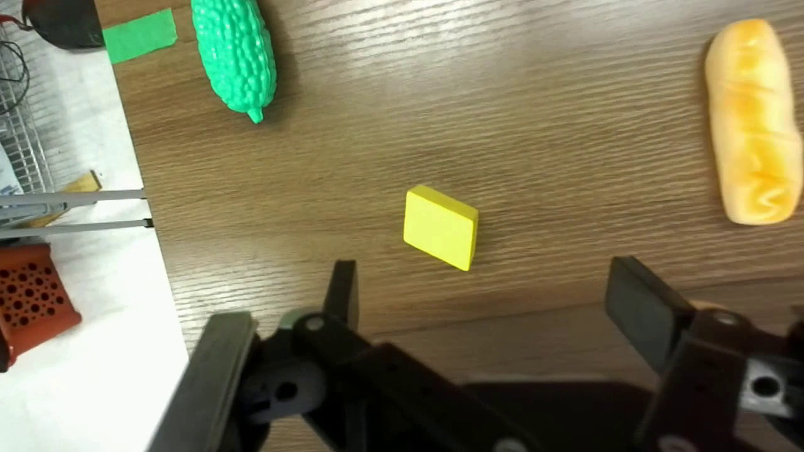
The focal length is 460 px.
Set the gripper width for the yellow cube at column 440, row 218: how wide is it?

Best guess: 4.8 centimetres.

